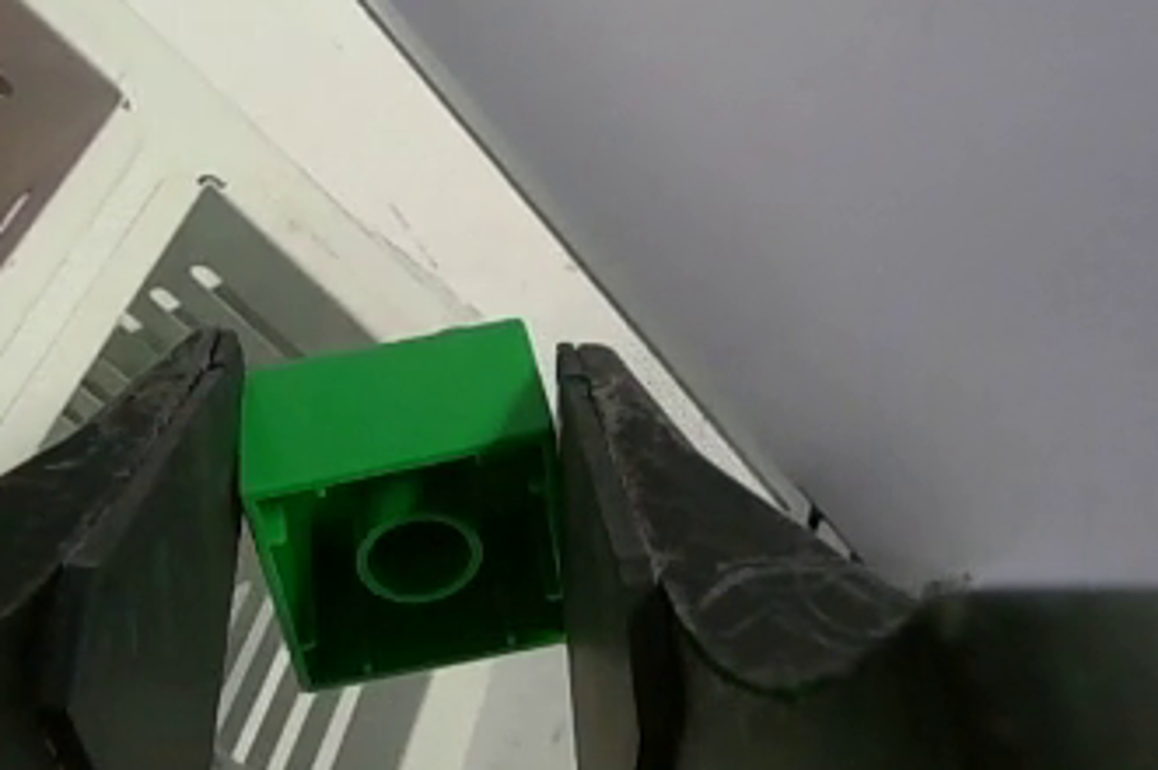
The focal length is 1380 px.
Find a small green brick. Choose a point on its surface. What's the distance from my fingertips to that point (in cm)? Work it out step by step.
Where the fingertips would meet: at (403, 371), depth: about 14.9 cm
Small green brick: at (397, 463), depth: about 13.4 cm
Ahead = object depth - fingertip depth = 13.4 - 14.9 = -1.5 cm
Right of the fingertips: about 0.0 cm
Down from the fingertips: about 0.7 cm
Total distance = sqrt(ahead^2 + right^2 + down^2) = sqrt((-1.5)^2 + 0.0^2 + 0.7^2) = 1.7 cm
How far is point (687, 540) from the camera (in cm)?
8.9
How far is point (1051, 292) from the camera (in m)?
0.505
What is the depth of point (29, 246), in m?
0.192
